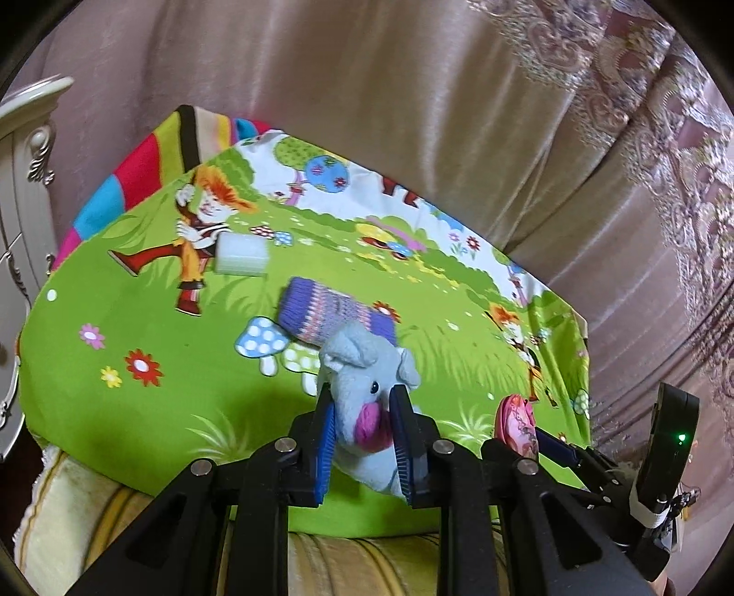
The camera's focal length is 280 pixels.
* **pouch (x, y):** x=516, y=422
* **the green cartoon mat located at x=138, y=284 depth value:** 0.203 m
